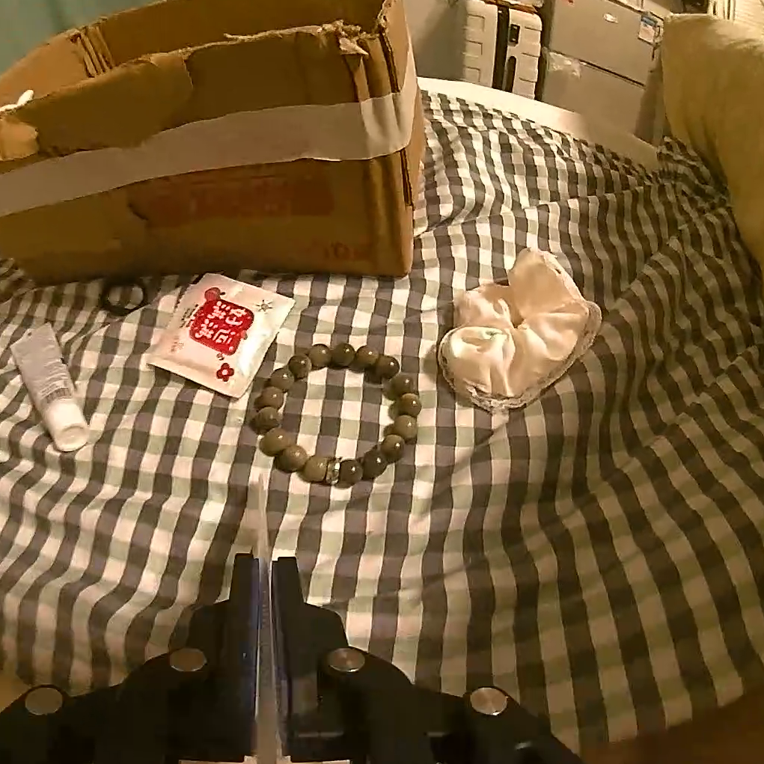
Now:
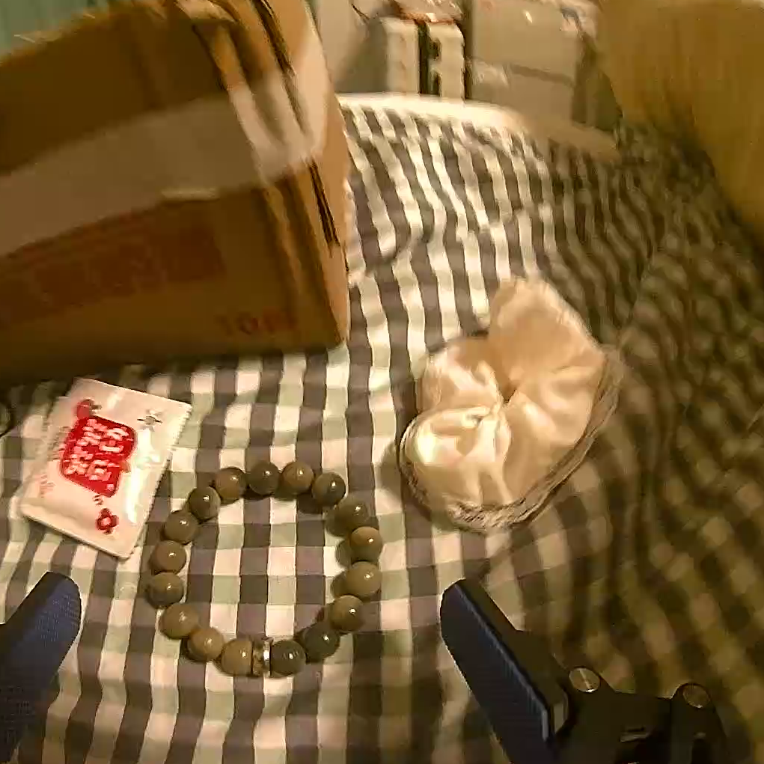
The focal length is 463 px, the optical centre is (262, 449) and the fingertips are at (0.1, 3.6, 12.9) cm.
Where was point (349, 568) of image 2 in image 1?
[396, 419]
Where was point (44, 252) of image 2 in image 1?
[204, 178]
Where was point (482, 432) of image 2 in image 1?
[495, 341]
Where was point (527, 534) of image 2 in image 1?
[519, 414]
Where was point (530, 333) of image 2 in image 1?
[537, 283]
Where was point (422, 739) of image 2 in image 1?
[437, 532]
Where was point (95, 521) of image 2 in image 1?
[216, 371]
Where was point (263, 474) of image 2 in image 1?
[343, 351]
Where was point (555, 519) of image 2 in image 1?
[540, 408]
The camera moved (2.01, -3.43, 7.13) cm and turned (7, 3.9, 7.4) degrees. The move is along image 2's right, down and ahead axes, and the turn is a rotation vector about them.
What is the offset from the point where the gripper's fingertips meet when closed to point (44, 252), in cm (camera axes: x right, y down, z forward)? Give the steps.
In image 1: (204, 178)
Lens distortion: too large to triangulate
Depth by eye ≈ 13.8 cm
Right of the camera ≈ -7.6 cm
Down from the camera ≈ -6.9 cm
Offset = (right, down, depth) - fingertips = (-7.6, -6.9, 13.8) - (0.1, 3.6, 12.9) = (-7.7, -10.5, 0.9) cm
Between the fingers? no
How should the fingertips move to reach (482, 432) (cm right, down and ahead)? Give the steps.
In image 1: (495, 341)
Lens distortion: too large to triangulate
Depth by eye ≈ 14.0 cm
Right of the camera ≈ 7.2 cm
Down from the camera ≈ -0.6 cm
Offset = (right, down, depth) - fingertips = (7.2, -0.6, 14.0) - (0.1, 3.6, 12.9) = (7.1, -4.2, 1.1) cm
Between the fingers? no
